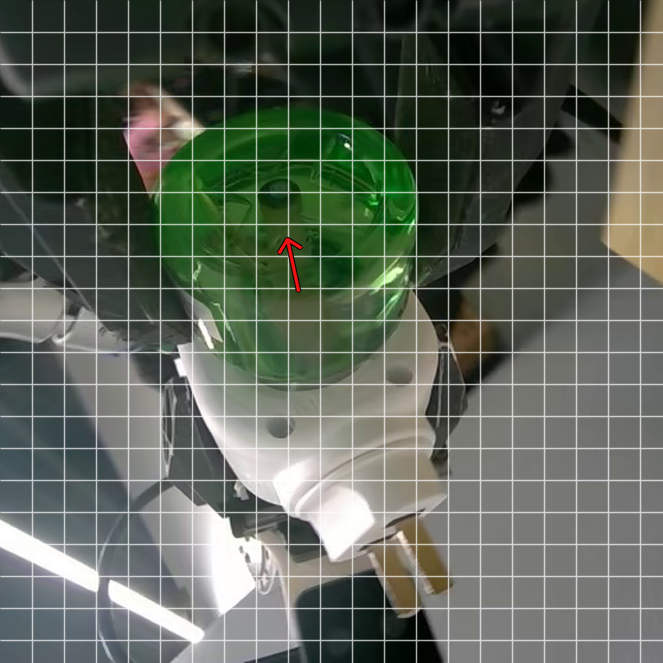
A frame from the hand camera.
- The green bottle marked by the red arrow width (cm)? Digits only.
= 3.9
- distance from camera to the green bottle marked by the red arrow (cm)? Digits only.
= 8.4
